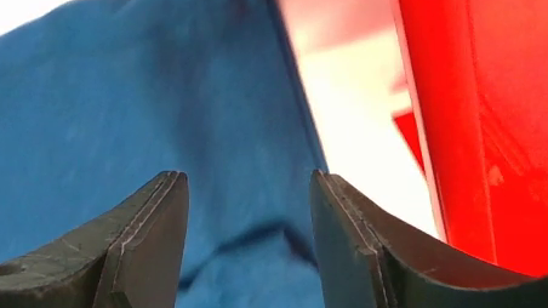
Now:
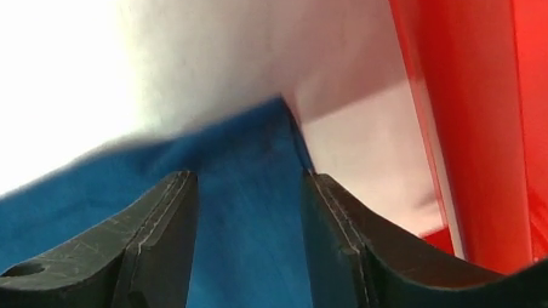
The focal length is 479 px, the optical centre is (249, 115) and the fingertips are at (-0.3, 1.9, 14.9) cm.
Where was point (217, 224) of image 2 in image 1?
[191, 87]
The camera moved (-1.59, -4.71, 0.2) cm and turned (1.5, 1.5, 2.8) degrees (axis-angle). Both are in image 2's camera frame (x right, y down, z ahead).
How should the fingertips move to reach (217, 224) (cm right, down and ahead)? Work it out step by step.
Same point in image 1: (191, 87)
Lens distortion: small
Corrected for the turn = (191, 87) rotated by (-1.5, -1.5, -2.8) degrees = (177, 103)
Parallax in y = 103 - 224 = -121 px
Pixels from centre = 103 - 115 = -12 px
Depth = (focal length * move down - pixels from centre * move ahead) / parallax = (479 * (-4.71) - (-12) * 0.2) / (-121) = (-2256.09 - (-2.4)) / (-121) = -2253.69 / (-121) = 18.6 cm
Right of the camera = (x - centre x) * depth / focal length = (217 - 249) * 18.6 / 479 = -1.2 cm
Down from the camera = (y - centre y) * depth / focal length = (224 - 115) * 18.6 / 479 = 4.2 cm
From the fingertips = (right, down, depth) - fingertips = (-1.2, 4.2, 18.6) - (-0.3, 1.9, 14.9) = (-0.9, 2.3, 3.7) cm
Between the fingers? no
